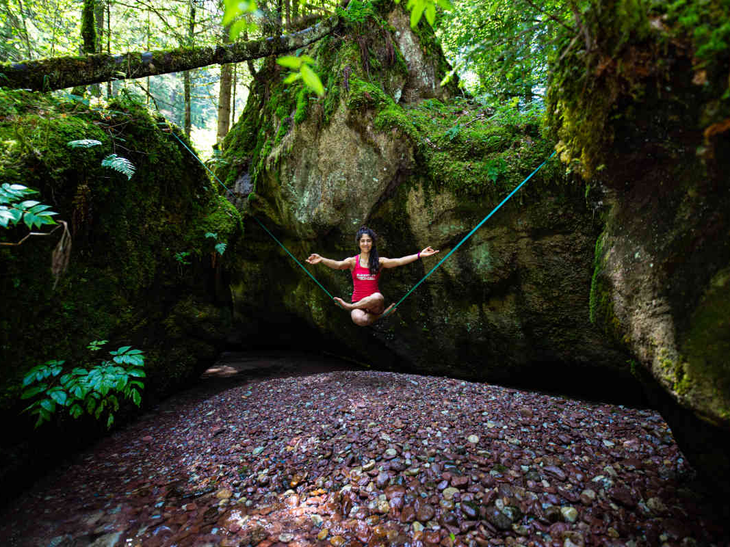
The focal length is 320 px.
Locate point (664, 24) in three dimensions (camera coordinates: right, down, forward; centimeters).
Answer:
(126, -105, 134)

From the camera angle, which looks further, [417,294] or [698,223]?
[417,294]

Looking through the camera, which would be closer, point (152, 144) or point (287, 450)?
point (287, 450)

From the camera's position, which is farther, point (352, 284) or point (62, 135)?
point (352, 284)

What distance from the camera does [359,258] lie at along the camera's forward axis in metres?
4.95

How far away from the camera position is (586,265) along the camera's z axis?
3.84 meters

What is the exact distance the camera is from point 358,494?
240cm

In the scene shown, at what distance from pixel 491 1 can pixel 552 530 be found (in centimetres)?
686

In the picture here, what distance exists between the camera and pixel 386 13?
6087 mm

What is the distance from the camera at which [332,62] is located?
580 cm

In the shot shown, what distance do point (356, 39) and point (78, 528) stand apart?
7.09 m

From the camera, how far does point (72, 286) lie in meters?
3.56

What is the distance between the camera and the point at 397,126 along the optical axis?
4861 millimetres

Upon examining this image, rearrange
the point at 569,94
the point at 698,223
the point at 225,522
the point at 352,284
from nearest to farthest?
1. the point at 698,223
2. the point at 569,94
3. the point at 225,522
4. the point at 352,284

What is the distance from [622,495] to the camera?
2.20 m

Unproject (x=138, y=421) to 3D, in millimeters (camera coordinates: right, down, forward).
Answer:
(-2894, 1893, 4156)

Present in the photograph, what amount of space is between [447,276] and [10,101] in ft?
17.8

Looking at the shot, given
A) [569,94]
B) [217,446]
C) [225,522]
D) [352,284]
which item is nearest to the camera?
[569,94]

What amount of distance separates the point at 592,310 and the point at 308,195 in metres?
4.61

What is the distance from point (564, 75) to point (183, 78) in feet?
35.7

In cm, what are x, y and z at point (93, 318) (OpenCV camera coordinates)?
(-310, 51, 371)

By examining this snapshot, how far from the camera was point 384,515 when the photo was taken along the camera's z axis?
222 centimetres

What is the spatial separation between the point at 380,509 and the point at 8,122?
4797 millimetres
